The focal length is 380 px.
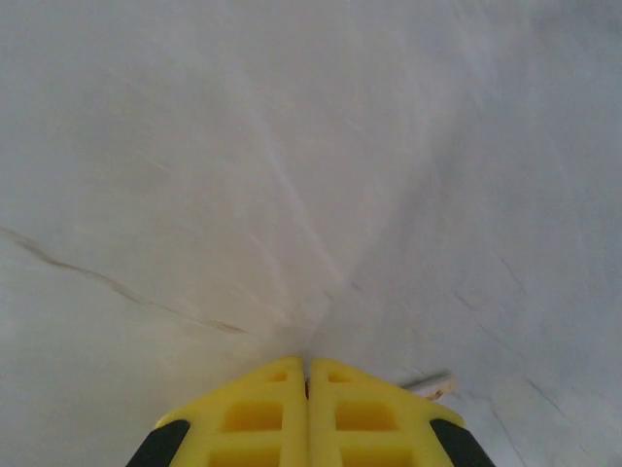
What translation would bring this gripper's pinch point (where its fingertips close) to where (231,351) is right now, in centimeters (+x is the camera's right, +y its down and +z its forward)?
(-1.7, -0.9, -0.6)

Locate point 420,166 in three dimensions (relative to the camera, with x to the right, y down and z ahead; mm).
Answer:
(28, -17, 93)

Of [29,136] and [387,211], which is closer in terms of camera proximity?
[29,136]

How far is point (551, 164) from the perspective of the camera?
110mm

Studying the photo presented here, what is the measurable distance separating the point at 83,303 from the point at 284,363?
0.043 m

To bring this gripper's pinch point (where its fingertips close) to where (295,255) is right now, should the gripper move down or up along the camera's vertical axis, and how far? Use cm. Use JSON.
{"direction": "up", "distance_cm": 3.1}

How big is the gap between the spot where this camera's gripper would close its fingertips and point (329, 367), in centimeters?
1.2

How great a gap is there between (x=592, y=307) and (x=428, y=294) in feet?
0.250

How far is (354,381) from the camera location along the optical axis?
0.251ft

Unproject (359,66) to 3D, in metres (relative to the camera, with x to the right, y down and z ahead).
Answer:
(0.011, -0.036, 0.081)

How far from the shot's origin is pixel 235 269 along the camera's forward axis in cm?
8.2

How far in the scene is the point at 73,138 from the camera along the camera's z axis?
0.065m

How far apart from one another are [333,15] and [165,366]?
0.081 metres

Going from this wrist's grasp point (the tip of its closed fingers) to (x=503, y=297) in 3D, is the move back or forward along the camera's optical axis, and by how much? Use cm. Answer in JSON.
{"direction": "forward", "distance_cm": 2.3}

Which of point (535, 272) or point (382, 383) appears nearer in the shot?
point (382, 383)

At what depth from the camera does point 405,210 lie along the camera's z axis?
0.310 ft

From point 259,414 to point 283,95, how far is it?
63mm

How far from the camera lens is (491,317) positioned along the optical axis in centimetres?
11.6

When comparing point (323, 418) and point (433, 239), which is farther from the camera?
point (433, 239)

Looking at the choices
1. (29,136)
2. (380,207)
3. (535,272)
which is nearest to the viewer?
(29,136)

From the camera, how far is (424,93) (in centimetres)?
8.8

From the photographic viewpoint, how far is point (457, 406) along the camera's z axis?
0.120 m

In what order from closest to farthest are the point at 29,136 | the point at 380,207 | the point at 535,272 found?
1. the point at 29,136
2. the point at 380,207
3. the point at 535,272

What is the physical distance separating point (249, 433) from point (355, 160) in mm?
58

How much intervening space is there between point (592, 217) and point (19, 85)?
0.153m

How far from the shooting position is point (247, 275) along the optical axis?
8.3cm

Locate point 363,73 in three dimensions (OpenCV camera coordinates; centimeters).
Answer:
(1.3, -3.5, 8.2)
